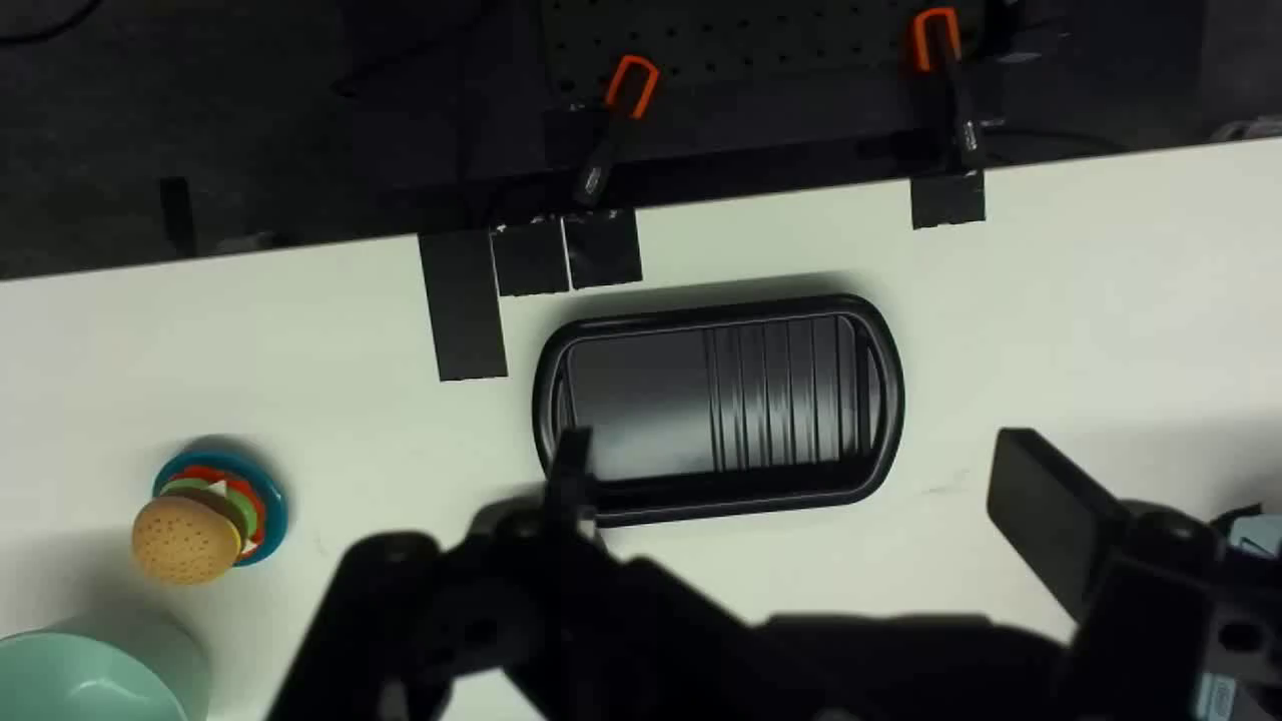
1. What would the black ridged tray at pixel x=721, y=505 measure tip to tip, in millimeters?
That's around 263 millimeters.
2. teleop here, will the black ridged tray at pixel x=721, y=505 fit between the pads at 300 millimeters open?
Yes.
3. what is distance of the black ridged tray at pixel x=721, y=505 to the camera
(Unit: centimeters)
52.7 centimeters or so.
